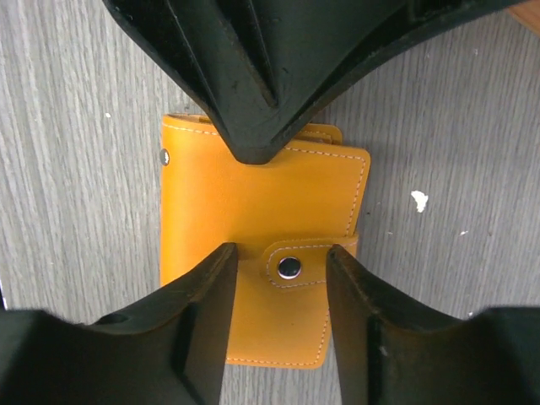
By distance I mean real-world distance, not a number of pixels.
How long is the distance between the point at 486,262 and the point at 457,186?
0.139 ft

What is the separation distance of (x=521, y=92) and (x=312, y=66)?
108 mm

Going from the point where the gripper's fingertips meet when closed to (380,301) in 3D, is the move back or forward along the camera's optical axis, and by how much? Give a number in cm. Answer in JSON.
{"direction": "back", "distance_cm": 6.5}

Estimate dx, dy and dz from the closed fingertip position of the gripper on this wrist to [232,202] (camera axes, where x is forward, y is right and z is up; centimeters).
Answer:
(-0.7, -1.8, 2.0)

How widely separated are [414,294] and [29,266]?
0.181 metres

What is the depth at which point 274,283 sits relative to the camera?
150 millimetres

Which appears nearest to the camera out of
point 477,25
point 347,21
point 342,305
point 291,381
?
point 347,21

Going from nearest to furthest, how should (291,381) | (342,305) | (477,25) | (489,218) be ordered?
1. (342,305)
2. (477,25)
3. (489,218)
4. (291,381)

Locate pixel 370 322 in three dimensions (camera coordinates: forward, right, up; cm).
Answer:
(6.9, 1.9, -2.3)

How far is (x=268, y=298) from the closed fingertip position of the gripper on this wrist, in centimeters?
2.1

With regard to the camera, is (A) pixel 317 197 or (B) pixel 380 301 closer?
(B) pixel 380 301

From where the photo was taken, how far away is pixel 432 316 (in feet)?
0.247

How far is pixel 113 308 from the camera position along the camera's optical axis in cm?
17.7

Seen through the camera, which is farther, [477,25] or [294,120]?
[477,25]

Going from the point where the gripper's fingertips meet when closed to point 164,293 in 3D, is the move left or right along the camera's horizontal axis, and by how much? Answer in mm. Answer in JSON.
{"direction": "left", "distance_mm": 30}

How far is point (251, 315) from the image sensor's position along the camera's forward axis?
155mm

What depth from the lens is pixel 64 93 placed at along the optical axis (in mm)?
148

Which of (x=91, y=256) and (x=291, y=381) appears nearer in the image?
(x=91, y=256)

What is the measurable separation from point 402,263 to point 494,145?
0.065 metres

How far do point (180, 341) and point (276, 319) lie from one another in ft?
0.300

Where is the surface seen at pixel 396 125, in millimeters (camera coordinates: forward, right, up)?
(149, 53, 32)

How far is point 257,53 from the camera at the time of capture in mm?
93

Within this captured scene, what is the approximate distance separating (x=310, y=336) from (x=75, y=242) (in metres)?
0.113

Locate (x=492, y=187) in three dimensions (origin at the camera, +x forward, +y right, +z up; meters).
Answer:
(0.157, 0.099, 0.007)

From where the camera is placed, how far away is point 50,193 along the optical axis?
0.526 ft

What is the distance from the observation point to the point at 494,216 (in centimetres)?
16.1

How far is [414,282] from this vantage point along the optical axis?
17.1cm
